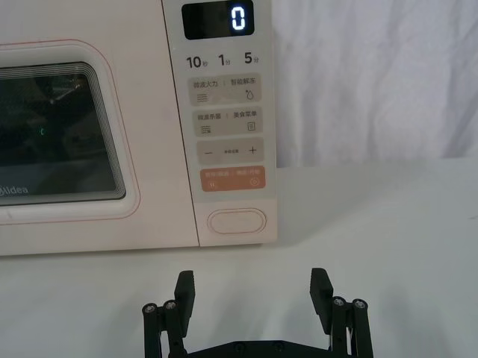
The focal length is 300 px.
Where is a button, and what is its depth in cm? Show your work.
Location: (237, 221)
Endpoints: (207, 223), (265, 219)
Span in pixels = sqrt((265 - 207)^2 + (223 - 219)^2) = 58 px
Physical span ≈ 5.7 cm
Depth = focal length * physical span / span in pixels = 300 * 5.7 / 58 = 29.5 cm
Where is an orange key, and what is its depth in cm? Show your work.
Location: (233, 179)
Endpoints: (201, 181), (264, 177)
Span in pixels = sqrt((264 - 201)^2 + (181 - 177)^2) = 63 px
Physical span ≈ 5.9 cm
Depth = focal length * physical span / span in pixels = 300 * 5.9 / 63 = 28.1 cm
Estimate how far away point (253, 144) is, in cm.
25.8
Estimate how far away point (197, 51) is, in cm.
22.7
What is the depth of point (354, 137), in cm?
56.8
